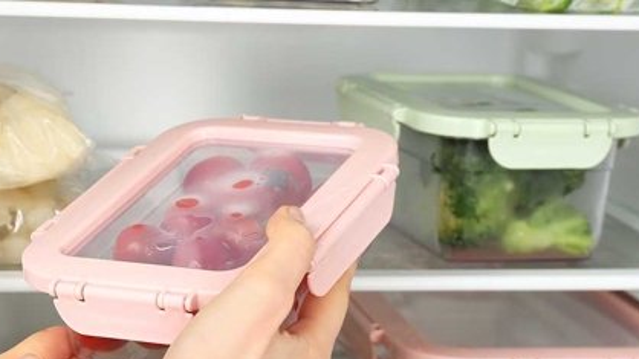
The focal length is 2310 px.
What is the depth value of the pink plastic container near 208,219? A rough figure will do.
about 96 centimetres

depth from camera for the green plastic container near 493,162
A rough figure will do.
about 115 centimetres

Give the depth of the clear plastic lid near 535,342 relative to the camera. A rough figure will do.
about 130 centimetres

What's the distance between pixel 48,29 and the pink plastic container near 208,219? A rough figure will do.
about 37 centimetres

